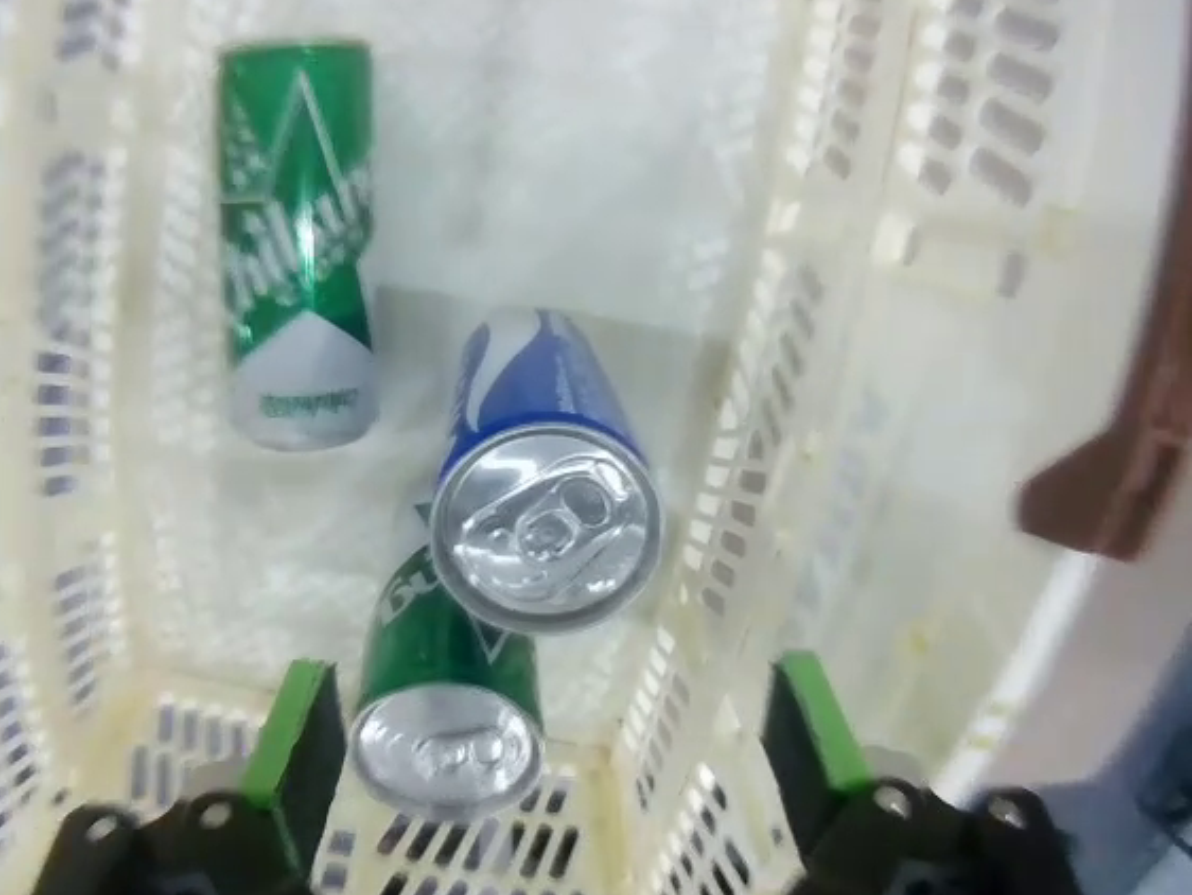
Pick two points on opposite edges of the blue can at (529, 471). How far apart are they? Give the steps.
Physical size ≈ 4.4 cm
Opposite edges: (440, 471), (647, 471)
Size in pixels = 647 - 440 = 207 px
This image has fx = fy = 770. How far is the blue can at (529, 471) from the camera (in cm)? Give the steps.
Distance from the camera = focal length * physical size / size in pixels = 770 * 4.4 / 207 = 16.4 cm
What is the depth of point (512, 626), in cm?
17.1
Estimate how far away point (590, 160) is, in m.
0.26
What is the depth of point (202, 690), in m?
0.33
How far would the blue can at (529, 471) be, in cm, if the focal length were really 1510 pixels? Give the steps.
Distance from the camera = focal length * physical size / size in pixels = 1510 * 4.4 / 207 = 32.1 cm
